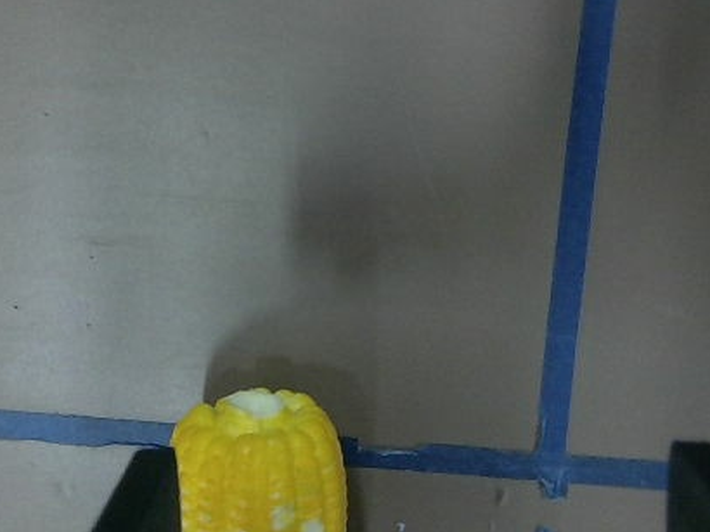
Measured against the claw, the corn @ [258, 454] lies left.
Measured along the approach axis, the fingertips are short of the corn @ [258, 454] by 5.1 cm.
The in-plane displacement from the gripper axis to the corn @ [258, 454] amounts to 3.8 cm to the left and 2.2 cm down.
